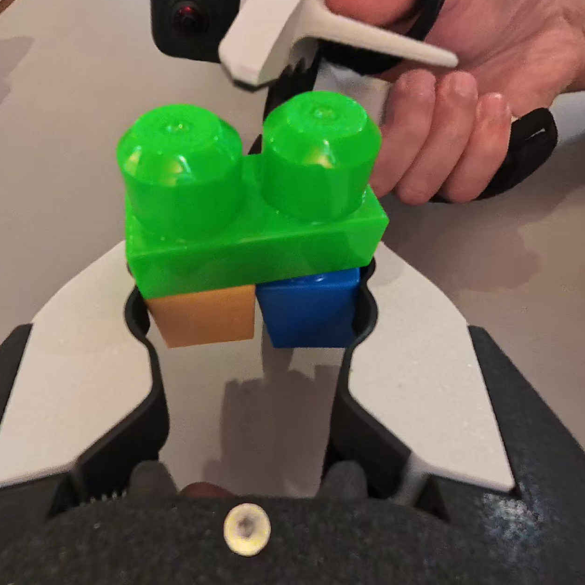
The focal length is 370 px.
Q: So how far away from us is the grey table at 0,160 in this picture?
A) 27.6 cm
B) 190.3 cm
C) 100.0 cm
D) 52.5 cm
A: A)
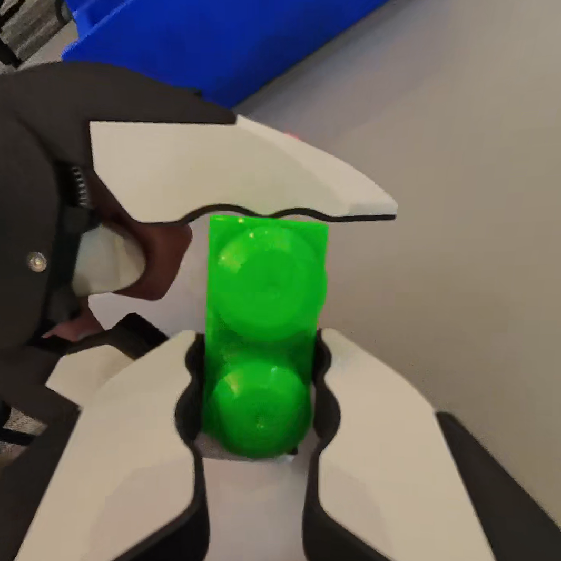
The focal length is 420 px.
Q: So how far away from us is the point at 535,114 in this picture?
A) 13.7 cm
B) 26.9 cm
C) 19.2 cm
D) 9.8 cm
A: B)
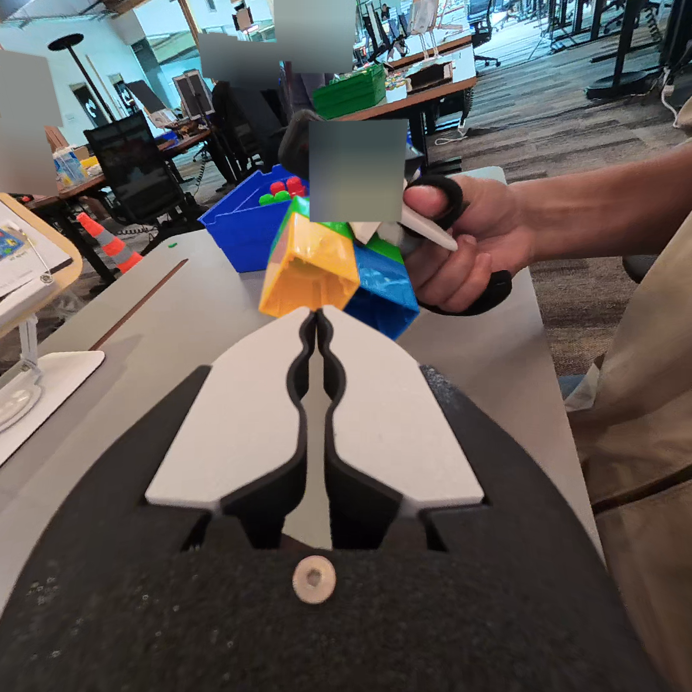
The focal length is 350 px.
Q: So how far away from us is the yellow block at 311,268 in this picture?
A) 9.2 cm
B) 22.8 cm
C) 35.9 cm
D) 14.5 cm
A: D)
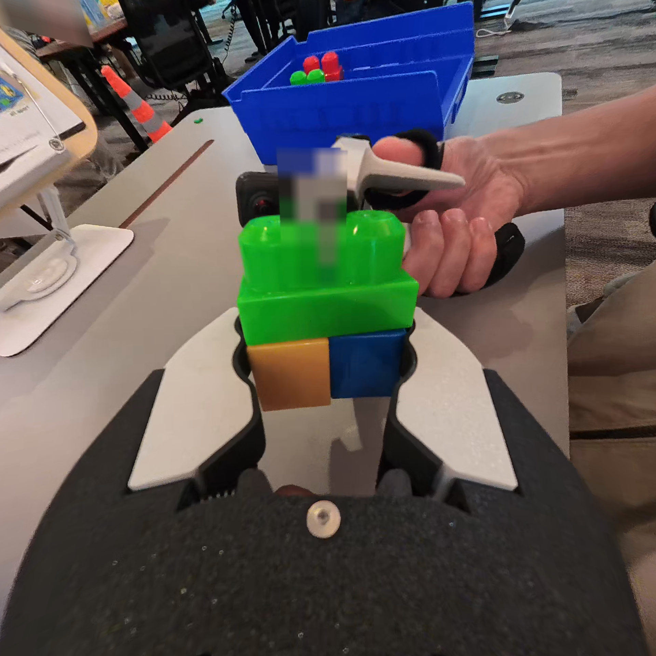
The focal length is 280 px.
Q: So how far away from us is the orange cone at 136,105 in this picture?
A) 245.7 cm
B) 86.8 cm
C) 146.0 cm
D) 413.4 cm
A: C)
